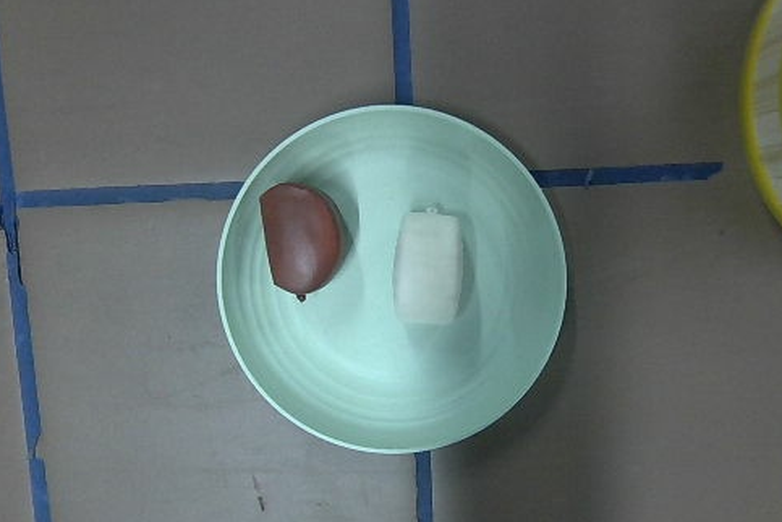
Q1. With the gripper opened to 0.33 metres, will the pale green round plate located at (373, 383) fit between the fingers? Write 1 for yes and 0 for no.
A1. 1

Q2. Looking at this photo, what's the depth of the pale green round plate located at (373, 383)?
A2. 45.9 centimetres

